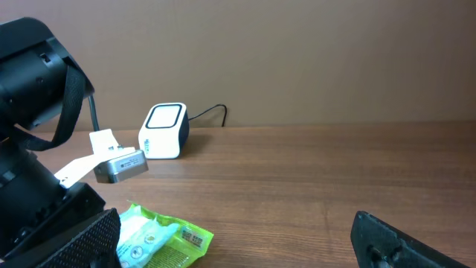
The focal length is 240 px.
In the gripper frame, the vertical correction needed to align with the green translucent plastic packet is 0.173 m down.
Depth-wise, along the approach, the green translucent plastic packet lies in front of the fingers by 0.132 m.
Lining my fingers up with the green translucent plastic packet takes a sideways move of 0.060 m to the left.
